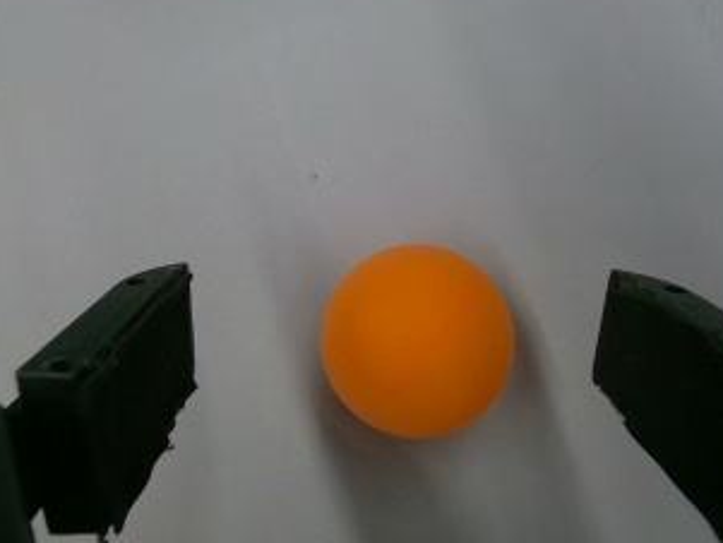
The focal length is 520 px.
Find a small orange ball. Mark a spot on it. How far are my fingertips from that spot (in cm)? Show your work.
Where the fingertips would meet: pixel (384, 285), depth ≈ 11.2 cm
Small orange ball: pixel (416, 337), depth ≈ 9.6 cm
Ahead = object depth - fingertip depth = 9.6 - 11.2 = -1.6 cm
Right of the fingertips ≈ 0.5 cm
Down from the fingertips ≈ 0.9 cm
Distance = sqrt(ahead^2 + right^2 + down^2) = sqrt((-1.6)^2 + 0.5^2 + 0.9^2) = 1.9 cm
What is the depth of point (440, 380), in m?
0.10
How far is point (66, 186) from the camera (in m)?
0.15
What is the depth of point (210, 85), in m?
0.15
